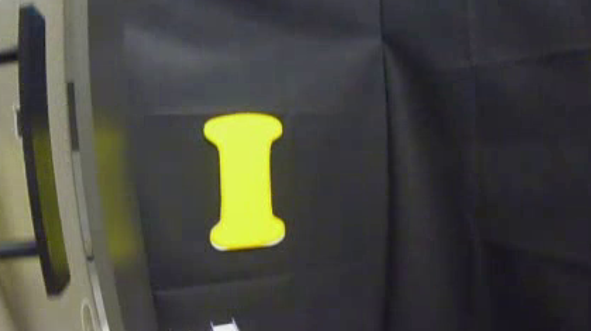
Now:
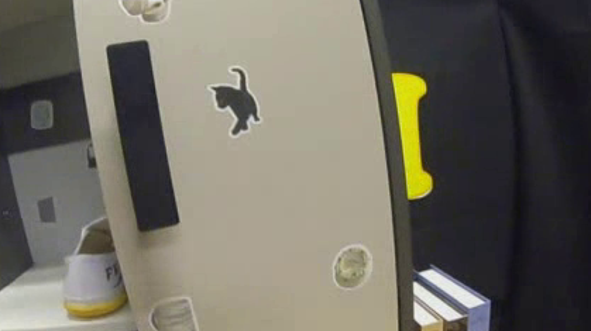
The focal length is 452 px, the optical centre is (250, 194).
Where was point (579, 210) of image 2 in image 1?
[450, 265]
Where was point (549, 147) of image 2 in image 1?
[422, 194]
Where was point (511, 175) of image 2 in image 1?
[381, 224]
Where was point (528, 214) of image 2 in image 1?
[399, 267]
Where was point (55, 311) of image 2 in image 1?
out of view
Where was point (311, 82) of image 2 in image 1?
out of view
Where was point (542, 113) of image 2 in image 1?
[417, 157]
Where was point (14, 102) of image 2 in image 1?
out of view
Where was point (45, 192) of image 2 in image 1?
out of view
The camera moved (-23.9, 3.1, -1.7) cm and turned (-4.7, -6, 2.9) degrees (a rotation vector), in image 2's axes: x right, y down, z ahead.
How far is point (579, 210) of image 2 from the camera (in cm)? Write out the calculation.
In image 1: (450, 265)
Lens distortion: too large to triangulate
Estimated depth ≈ 81.1 cm
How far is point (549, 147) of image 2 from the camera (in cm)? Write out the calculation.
In image 1: (422, 194)
Lens distortion: too large to triangulate
Estimated depth ≈ 87.9 cm
